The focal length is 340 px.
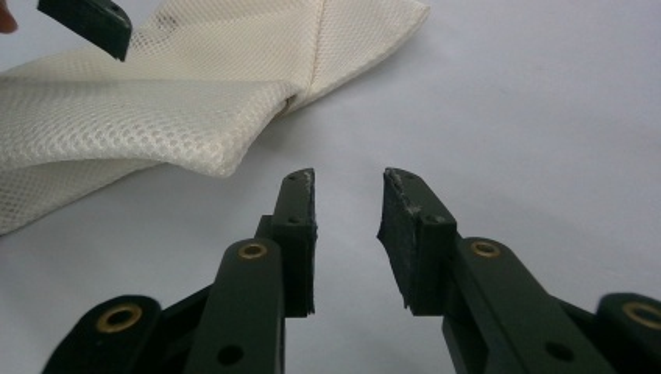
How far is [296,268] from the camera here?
80mm

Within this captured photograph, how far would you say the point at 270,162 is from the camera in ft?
0.650

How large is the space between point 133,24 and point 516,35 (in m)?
0.310

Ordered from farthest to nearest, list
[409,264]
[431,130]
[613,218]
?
[431,130]
[613,218]
[409,264]

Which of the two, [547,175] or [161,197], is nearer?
[547,175]

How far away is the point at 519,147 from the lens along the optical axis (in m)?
0.167

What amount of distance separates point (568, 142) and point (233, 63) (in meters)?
0.210

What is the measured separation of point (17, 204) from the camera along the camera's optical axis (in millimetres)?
220

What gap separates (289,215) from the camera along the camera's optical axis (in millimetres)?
82

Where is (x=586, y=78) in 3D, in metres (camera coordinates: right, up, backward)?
(0.134, 0.057, -0.175)

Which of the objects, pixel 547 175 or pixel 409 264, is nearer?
pixel 409 264

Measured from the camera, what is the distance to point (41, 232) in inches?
8.67

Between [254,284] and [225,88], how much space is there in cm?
16.2

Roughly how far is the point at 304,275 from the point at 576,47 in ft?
0.663

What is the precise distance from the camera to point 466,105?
0.185 metres

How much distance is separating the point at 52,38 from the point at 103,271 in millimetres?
272

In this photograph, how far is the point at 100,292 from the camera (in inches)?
7.39

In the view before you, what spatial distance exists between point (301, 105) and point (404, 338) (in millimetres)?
143

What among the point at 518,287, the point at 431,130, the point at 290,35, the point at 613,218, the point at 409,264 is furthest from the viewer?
the point at 290,35

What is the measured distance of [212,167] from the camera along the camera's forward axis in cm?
14.4

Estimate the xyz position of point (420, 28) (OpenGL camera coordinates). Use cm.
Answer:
(5.9, 10.4, -21.9)

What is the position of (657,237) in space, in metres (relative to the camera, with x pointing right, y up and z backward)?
(0.131, -0.020, -0.135)
